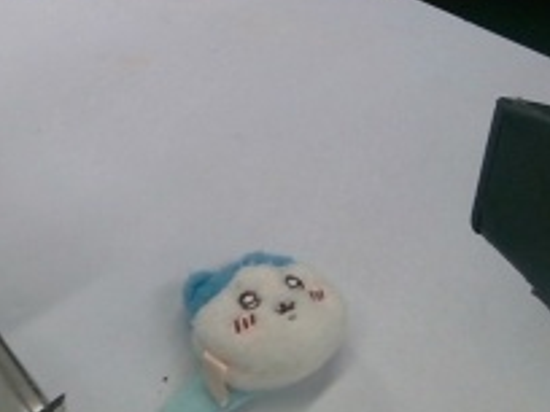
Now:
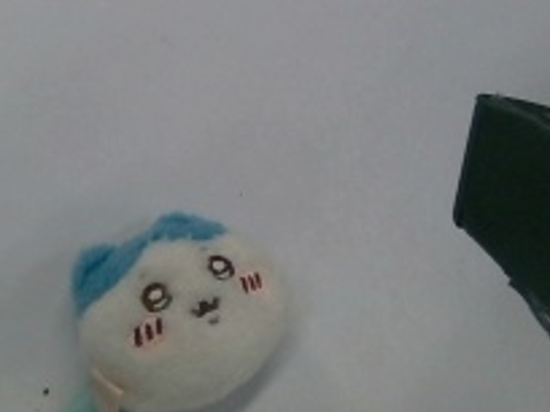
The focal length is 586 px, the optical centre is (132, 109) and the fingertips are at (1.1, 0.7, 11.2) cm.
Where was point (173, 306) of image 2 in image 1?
[261, 306]
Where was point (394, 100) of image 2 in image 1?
[421, 182]
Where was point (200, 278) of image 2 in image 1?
[280, 289]
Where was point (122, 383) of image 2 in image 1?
[227, 360]
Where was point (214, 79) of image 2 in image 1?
[278, 163]
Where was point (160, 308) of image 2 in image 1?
[252, 307]
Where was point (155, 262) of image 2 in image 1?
[246, 277]
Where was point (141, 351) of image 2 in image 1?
[240, 336]
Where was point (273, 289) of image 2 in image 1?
[334, 301]
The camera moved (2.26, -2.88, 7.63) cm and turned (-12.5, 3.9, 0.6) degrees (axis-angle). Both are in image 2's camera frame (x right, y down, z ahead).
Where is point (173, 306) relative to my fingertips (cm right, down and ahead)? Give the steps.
Match in image 1: (261, 306)
Lens distortion: small
Without the rotation = (261, 306) rotated by (12.5, -3.9, -0.6) degrees = (216, 169)
Parallax in y = 169 - 306 = -137 px
Pixels from centre = 169 - 109 = 60 px
Depth = (focal length * move down - pixels from centre * move ahead) / parallax = (586 * (-2.88) - 60 * 7.63) / (-137) = (-1687.68 - 457.8) / (-137) = -2145.48 / (-137) = 15.7 cm
Right of the camera = (x - centre x) * depth / focal length = (173 - 132) * 15.7 / 586 = 1.1 cm
Down from the camera = (y - centre y) * depth / focal length = (306 - 109) * 15.7 / 586 = 5.3 cm
Offset = (right, down, depth) - fingertips = (1.1, 5.3, 15.7) - (1.1, 0.7, 11.2) = (0.0, 4.6, 4.5) cm
Would closing now pinch that exact spot? no
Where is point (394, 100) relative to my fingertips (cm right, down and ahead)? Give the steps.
Match in image 1: (421, 182)
Lens distortion: small
Without the rotation = (421, 182) rotated by (12.5, -3.9, -0.6) degrees = (372, 51)
Parallax in y = 51 - 100 = -49 px
Pixels from centre = 51 - 109 = -58 px
Depth = (focal length * move down - pixels from centre * move ahead) / parallax = (586 * (-2.88) - (-58) * 7.63) / (-49) = (-1687.68 - (-442.54)) / (-49) = -1245.14 / (-49) = 25.4 cm
Right of the camera = (x - centre x) * depth / focal length = (394 - 132) * 25.4 / 586 = 11.4 cm
Down from the camera = (y - centre y) * depth / focal length = (100 - 109) * 25.4 / 586 = -0.4 cm
Offset = (right, down, depth) - fingertips = (11.4, -0.4, 25.4) - (1.1, 0.7, 11.2) = (10.3, -1.1, 14.2) cm
Would closing now pinch that exact spot? no
